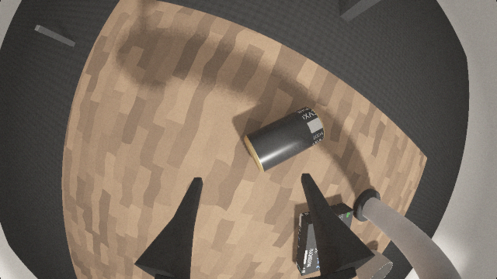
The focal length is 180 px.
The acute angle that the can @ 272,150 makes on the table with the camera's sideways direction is 25°.
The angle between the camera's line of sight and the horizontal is 80°.
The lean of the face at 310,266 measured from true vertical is 90°.
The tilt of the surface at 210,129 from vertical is 90°.
